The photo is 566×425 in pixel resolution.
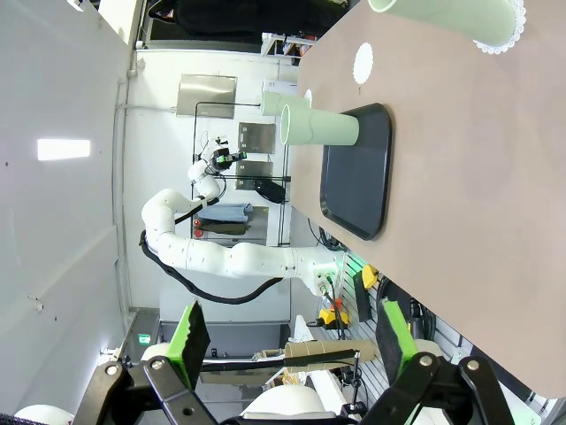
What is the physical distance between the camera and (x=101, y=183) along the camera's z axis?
11.219ft

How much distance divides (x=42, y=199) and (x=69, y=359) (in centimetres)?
155.0

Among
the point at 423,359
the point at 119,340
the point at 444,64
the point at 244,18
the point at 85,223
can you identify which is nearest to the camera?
the point at 423,359

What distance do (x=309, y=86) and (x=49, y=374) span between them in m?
2.888

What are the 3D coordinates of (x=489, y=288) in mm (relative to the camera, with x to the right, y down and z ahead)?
(235, 75, 315)

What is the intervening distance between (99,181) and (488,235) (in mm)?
3934

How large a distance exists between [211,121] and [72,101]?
2.022 m

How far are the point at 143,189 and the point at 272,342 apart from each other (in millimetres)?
3191

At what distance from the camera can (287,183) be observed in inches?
175.16

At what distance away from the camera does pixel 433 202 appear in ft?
1.399

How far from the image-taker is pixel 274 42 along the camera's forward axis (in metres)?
3.189

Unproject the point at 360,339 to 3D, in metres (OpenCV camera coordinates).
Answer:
(0.220, 0.343, 0.892)

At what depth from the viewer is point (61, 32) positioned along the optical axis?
1882 millimetres

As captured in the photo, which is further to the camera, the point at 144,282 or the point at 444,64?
the point at 144,282

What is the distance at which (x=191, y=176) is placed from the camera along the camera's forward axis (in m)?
1.368

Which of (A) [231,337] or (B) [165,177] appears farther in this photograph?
(A) [231,337]

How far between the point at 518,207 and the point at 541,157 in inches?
2.39

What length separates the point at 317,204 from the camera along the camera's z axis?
3.077 ft

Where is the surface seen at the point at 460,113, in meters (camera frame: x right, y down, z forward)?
(0.228, -0.143, 0.361)

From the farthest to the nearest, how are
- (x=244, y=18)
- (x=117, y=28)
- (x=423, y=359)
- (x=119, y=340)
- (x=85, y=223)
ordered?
(x=119, y=340)
(x=117, y=28)
(x=85, y=223)
(x=244, y=18)
(x=423, y=359)

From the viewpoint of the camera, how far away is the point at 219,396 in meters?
3.302

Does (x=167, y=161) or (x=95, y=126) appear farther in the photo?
(x=167, y=161)

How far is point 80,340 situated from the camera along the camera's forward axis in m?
2.729
